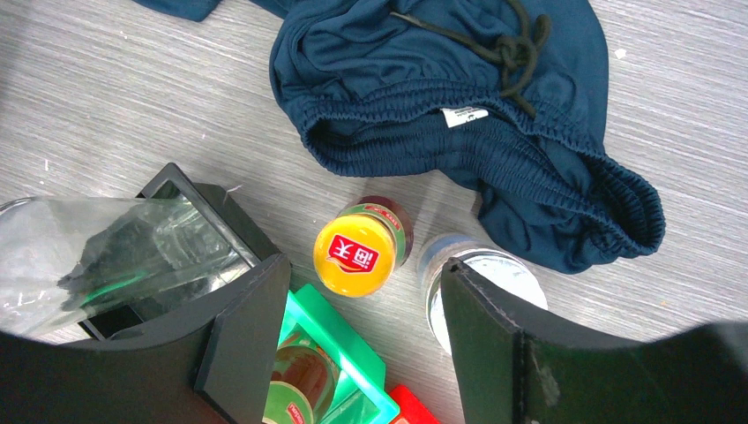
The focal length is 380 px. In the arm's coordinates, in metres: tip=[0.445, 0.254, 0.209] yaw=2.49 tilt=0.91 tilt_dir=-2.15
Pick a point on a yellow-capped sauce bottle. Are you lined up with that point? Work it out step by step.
Yellow-capped sauce bottle: pixel (364, 242)
Spot straight below the gripper: (361, 263)
Gap right in the image ≈ 0.001 m
Gap up in the image ≈ 0.008 m
Image right, in the arm's axes = (cos(yaw), sin(yaw)) = (cos(2.49), sin(2.49)) = (-0.795, 0.606)
Image up, in the arm's axes = (-sin(yaw), cos(yaw)) = (-0.606, -0.795)
Move = gap right × image right + gap up × image up = 0.001 × (-0.795, 0.606) + 0.008 × (-0.606, -0.795) = (-0.006, -0.006) m
New position = tip + move = (0.445, 0.254) + (-0.006, -0.006) = (0.439, 0.248) m
Length of the move = √((-0.006)² + (-0.006)²) = 0.008 m
Lined up (within 0.02 m)? 0.008 < 0.02, so yes
